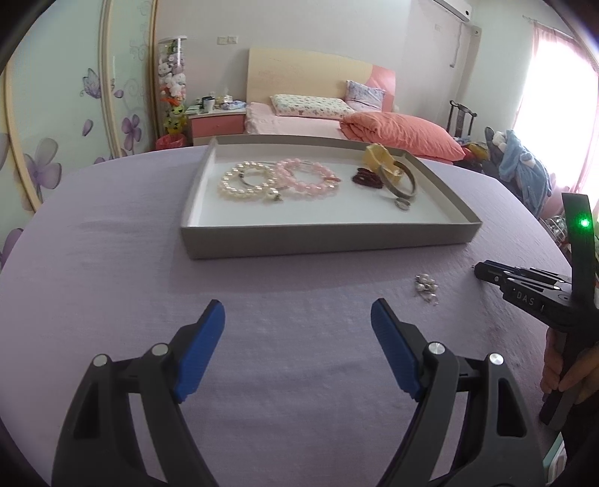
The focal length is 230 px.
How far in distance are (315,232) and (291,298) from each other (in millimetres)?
53

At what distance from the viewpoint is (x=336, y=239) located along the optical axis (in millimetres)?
186

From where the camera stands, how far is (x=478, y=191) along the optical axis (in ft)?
1.270

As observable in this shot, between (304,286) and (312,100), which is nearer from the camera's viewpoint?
(304,286)

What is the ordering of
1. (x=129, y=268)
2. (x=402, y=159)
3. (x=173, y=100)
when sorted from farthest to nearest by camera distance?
1. (x=173, y=100)
2. (x=402, y=159)
3. (x=129, y=268)

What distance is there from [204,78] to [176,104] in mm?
343

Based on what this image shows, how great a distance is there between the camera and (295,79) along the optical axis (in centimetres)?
167.9

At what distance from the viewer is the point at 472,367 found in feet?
0.201

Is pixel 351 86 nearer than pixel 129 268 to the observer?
No

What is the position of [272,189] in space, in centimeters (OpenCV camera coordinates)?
(-2.9, -6.2, 25.1)

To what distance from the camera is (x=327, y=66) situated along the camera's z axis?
163.5 cm

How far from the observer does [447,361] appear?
6.1cm

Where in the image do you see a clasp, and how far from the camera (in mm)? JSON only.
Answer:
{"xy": [426, 286], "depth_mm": 180}

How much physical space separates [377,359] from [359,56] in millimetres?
2490

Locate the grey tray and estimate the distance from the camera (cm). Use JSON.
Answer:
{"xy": [330, 239], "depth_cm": 18.5}

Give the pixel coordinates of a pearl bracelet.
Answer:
(243,184)

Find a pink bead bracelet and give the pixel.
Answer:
(310, 178)

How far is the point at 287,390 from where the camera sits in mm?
116

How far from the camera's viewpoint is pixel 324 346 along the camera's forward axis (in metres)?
0.140

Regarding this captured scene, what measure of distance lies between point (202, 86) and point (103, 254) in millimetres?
2097

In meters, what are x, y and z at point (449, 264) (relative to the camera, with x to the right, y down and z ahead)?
(0.164, 0.021, 0.210)
